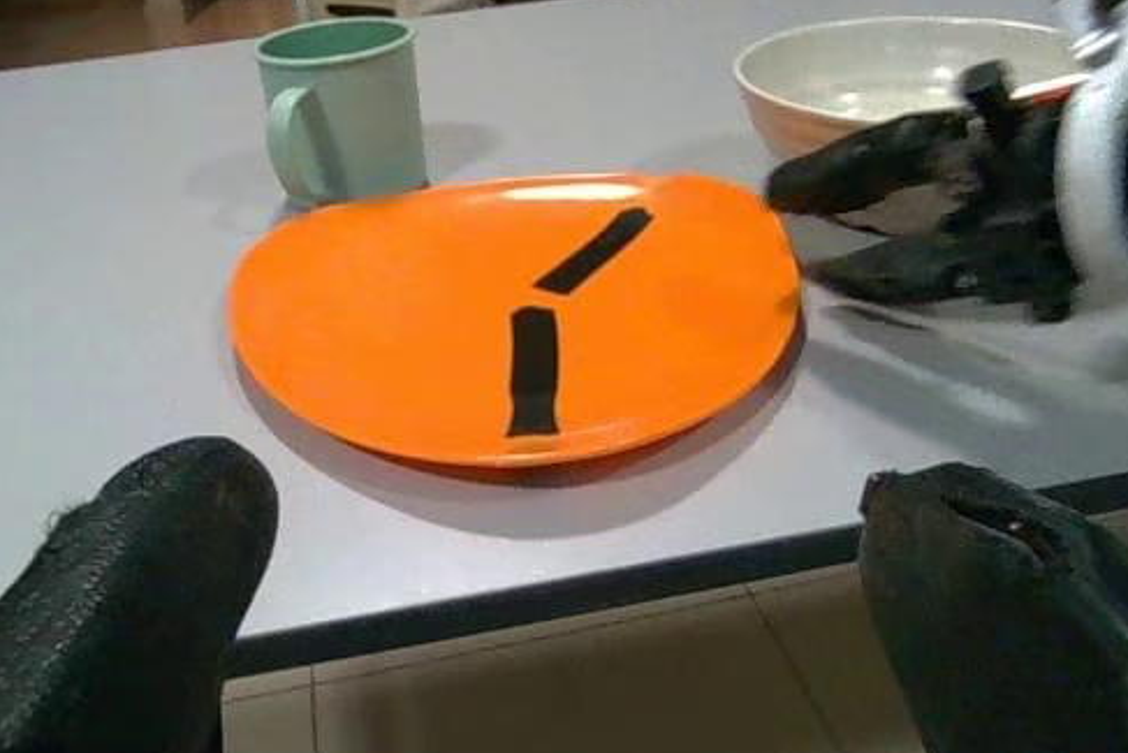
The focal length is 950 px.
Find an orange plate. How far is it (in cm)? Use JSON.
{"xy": [526, 323], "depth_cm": 36.8}
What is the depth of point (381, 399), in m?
0.330
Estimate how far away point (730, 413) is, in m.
0.312
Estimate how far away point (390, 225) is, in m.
0.444
